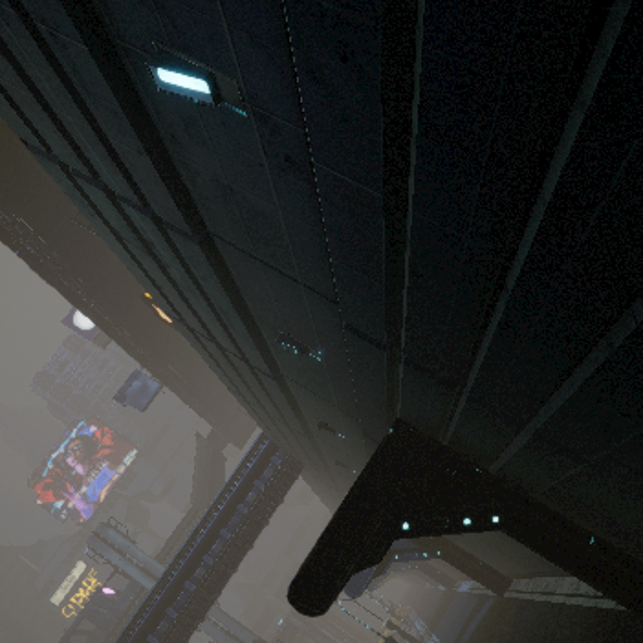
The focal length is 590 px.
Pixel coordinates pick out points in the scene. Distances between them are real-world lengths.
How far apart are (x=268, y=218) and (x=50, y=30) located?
267 cm

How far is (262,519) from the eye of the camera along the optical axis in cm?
2699

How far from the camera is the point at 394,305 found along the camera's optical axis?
6566mm

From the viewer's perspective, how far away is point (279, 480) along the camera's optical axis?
2691cm

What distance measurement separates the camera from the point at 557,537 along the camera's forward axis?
9.13 metres

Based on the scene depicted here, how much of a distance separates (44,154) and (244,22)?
6.50 metres

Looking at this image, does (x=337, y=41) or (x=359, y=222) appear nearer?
(x=337, y=41)

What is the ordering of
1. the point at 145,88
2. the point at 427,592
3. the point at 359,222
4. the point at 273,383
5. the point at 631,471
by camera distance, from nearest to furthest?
the point at 359,222, the point at 145,88, the point at 631,471, the point at 273,383, the point at 427,592

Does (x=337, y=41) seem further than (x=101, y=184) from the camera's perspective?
No

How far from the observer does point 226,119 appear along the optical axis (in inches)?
229

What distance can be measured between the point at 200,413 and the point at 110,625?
63.5 feet

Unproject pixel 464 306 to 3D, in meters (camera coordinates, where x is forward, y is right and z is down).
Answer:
(5.46, 1.34, -0.11)

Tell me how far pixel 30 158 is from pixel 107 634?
40.1 metres

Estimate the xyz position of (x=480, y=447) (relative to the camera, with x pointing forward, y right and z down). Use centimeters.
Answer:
(877, 247, 198)

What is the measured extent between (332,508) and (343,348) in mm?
40750

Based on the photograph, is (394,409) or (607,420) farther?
(394,409)

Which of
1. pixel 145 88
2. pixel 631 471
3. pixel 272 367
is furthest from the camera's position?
pixel 272 367

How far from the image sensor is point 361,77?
3877 mm

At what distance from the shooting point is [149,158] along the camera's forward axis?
7155 mm

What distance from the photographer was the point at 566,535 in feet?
29.4

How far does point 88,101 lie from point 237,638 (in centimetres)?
4704

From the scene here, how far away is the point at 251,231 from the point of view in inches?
304

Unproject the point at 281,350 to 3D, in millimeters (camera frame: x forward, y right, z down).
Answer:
(12189, -810, 674)
